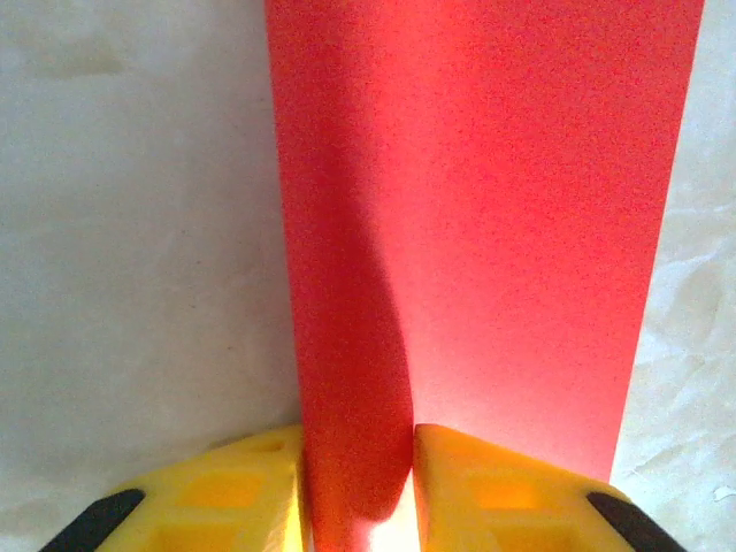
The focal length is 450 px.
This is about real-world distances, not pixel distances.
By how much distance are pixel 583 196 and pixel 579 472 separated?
0.261 ft

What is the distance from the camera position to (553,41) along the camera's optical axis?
7.9cm

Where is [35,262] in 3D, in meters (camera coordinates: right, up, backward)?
(-0.048, 0.003, -0.066)

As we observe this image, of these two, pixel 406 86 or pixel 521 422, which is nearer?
pixel 406 86

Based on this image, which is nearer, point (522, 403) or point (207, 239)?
point (207, 239)

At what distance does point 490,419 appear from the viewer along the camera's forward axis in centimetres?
10.4

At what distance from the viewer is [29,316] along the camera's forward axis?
0.068 m

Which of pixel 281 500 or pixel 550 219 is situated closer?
pixel 281 500

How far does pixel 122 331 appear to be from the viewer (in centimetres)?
7.3

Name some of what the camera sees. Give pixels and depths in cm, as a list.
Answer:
- paper (351, 381): 7.7 cm

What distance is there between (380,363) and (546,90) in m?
0.058

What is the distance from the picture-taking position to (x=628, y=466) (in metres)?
0.135

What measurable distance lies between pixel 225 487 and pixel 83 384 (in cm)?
2.9

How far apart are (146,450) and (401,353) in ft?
0.162

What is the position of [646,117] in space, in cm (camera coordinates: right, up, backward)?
(5.9, 3.4, -9.3)

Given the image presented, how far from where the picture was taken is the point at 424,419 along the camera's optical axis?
0.095 metres

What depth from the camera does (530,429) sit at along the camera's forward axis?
11.0 cm

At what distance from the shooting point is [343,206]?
71 millimetres
